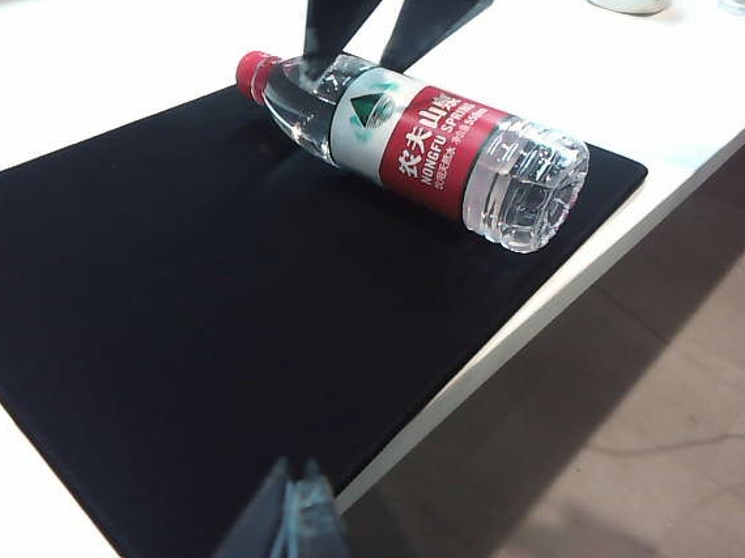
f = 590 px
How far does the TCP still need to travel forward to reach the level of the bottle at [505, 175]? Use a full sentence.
The axial distance from the jaws to the bottle at [505, 175] is 202 mm.

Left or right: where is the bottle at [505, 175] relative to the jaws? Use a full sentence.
Relative to my fingers, the bottle at [505, 175] is on my right.

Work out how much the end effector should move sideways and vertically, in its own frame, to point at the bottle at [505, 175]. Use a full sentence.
The sideways and vertical offset from the gripper's axis to the bottle at [505, 175] is 81 mm to the right and 30 mm down.

